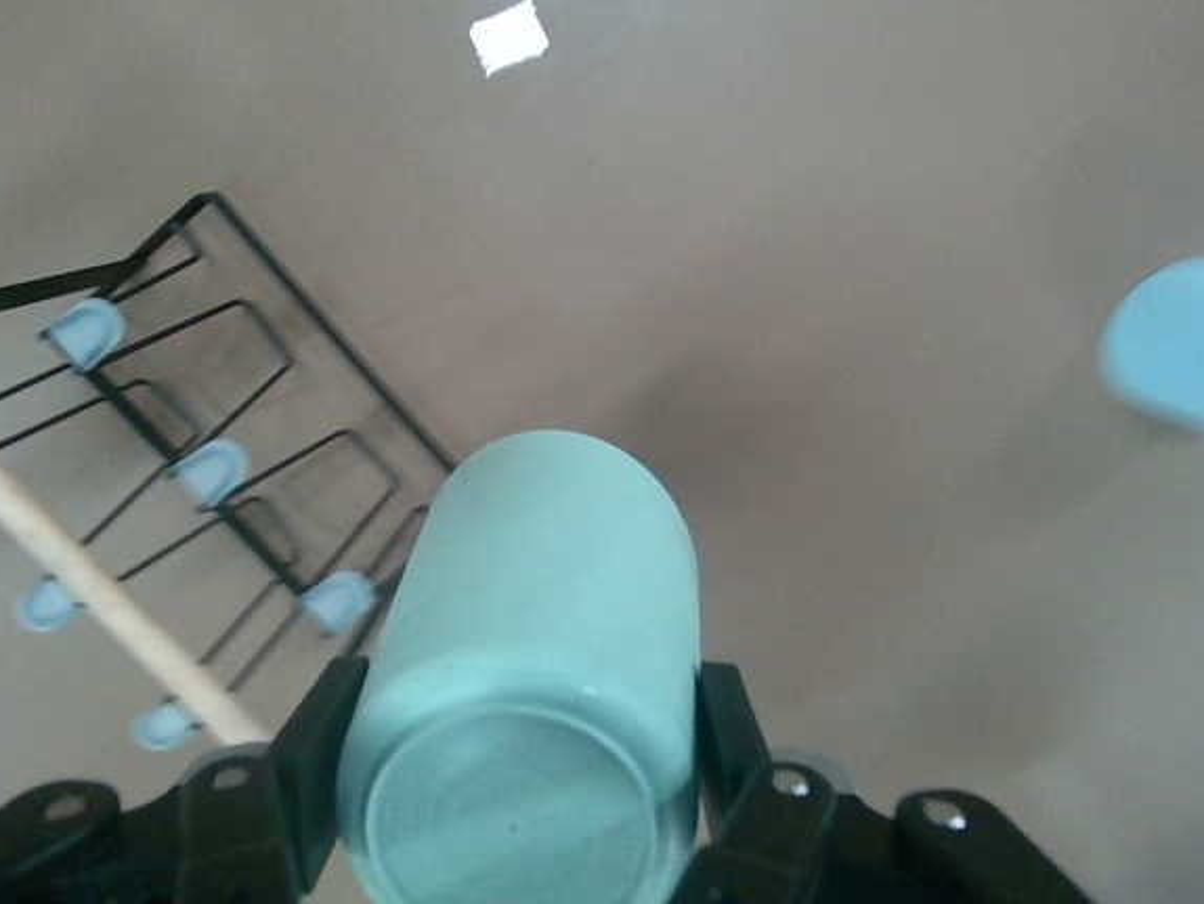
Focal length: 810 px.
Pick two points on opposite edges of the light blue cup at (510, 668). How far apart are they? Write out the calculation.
Actual size: about 5.5 cm
Endpoints: (372, 668), (697, 668)
Apparent size = 697 - 372 = 325 px
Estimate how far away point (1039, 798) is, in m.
0.50
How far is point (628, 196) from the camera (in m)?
0.41
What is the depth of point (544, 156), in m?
0.40
